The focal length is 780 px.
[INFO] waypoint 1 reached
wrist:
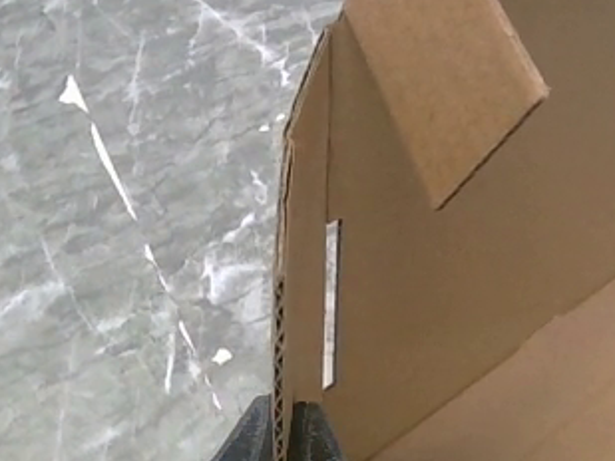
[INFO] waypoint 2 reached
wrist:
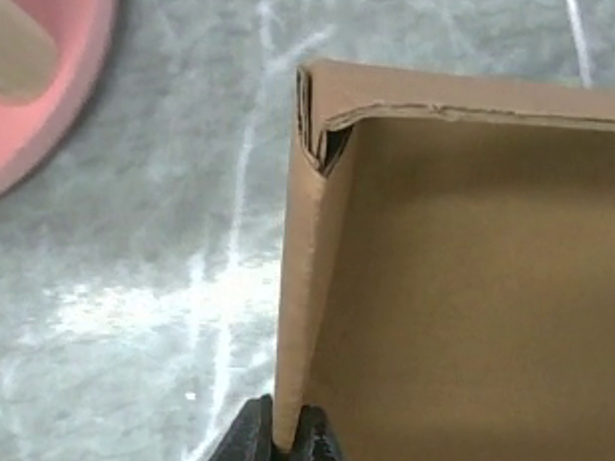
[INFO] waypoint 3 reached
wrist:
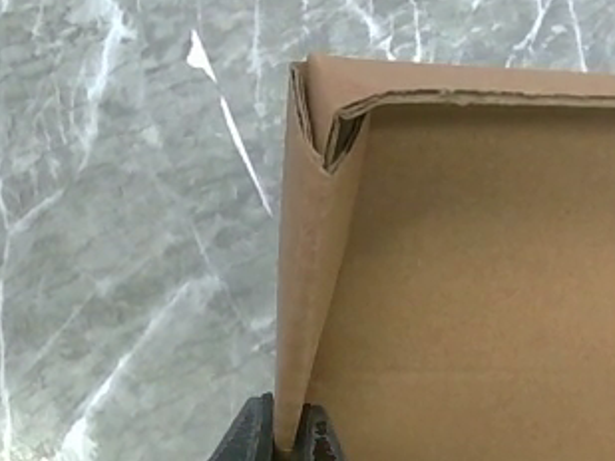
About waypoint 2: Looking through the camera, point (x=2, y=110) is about 10.5 inches away.
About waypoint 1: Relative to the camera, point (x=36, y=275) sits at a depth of 11.6 inches.
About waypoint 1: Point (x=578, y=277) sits 10.5 inches from the camera.
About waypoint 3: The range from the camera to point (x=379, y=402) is 6.6 inches.
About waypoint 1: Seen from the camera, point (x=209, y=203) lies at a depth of 12.6 inches.
